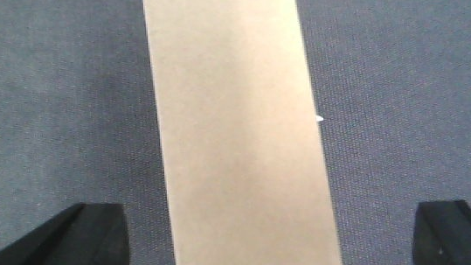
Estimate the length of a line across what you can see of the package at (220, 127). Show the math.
Physical span ≈ 5.3 cm
Edge pixels: (160, 135), (315, 116)
Span in pixels = √((315 − 160)² + (135 − 116)²) = 156 px
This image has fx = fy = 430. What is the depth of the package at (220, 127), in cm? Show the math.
Depth = focal length × physical span ÷ span in pixels = 430 × 5.3 ÷ 156 = 14.6 cm
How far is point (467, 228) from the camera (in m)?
0.099
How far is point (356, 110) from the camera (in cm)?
29.2
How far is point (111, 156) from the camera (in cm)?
28.7
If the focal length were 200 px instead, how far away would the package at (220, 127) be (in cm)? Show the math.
Depth = focal length × physical span ÷ span in pixels = 200 × 5.3 ÷ 156 = 6.8 cm
